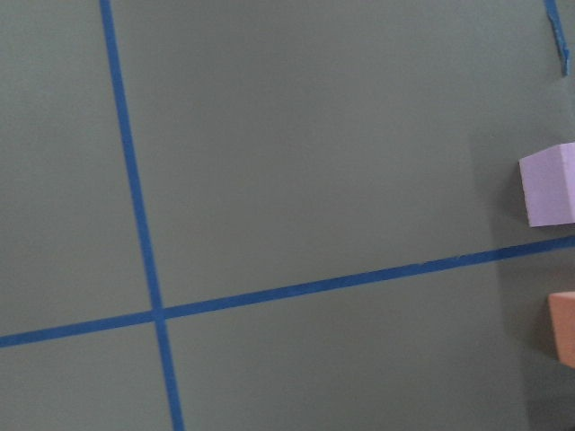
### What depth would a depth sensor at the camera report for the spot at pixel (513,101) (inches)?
approx. 14 inches

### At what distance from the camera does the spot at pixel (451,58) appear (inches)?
approx. 15 inches

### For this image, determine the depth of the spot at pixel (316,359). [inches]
approx. 14 inches

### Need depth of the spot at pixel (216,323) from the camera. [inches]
approx. 14 inches

